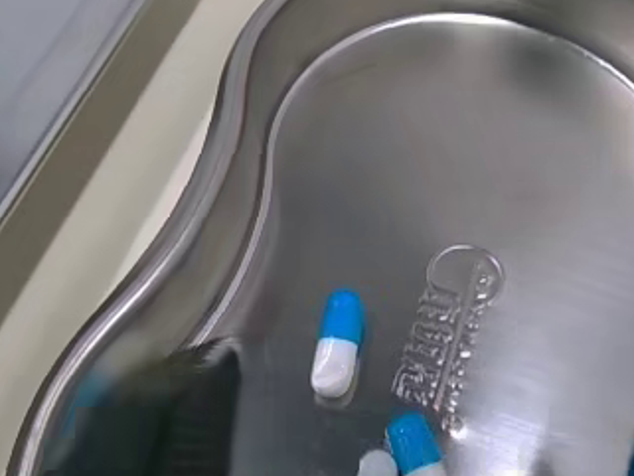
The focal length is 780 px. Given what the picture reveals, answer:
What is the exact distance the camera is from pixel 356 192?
16.6 centimetres

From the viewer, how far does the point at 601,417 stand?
13.9cm

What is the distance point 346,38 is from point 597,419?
100 millimetres

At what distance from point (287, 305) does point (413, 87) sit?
0.060m

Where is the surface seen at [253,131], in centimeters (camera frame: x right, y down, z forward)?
(-1.2, -2.1, 15.9)

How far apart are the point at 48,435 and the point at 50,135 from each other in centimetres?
5.6

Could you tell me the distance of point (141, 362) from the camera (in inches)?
5.50

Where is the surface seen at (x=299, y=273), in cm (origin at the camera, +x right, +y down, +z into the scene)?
(-0.3, 0.8, 15.7)

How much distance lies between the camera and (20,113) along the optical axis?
152 mm

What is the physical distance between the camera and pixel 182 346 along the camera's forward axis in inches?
5.85

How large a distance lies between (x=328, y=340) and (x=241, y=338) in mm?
17

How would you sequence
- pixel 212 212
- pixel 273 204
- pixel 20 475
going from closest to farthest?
pixel 20 475 → pixel 212 212 → pixel 273 204

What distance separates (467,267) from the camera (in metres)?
0.157

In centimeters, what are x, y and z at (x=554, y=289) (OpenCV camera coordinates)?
(4.9, 1.1, 15.4)

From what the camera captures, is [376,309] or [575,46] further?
[575,46]

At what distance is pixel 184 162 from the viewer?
0.174 m

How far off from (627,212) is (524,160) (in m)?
0.025

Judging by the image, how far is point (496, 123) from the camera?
17.2 centimetres

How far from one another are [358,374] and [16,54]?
0.372 feet

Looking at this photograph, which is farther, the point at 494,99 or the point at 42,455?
the point at 494,99

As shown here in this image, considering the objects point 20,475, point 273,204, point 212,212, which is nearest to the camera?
point 20,475

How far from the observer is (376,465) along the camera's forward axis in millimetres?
137

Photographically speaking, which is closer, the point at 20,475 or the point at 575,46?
the point at 20,475
